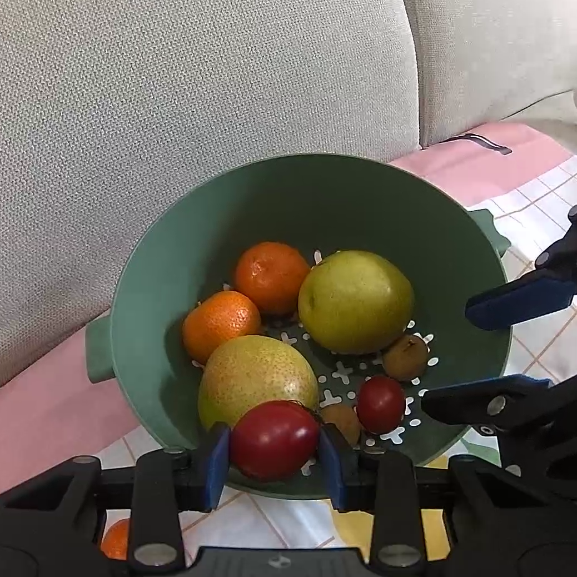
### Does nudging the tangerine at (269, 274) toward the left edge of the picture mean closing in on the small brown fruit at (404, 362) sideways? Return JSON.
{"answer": "no"}

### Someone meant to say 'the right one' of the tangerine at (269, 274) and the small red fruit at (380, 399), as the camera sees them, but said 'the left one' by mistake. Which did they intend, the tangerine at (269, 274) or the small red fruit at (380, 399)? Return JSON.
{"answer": "the small red fruit"}

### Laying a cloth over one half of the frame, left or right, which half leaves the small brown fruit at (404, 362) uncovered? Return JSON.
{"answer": "left"}

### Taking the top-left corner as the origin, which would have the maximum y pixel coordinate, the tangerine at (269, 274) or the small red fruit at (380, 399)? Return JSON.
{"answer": "the small red fruit"}

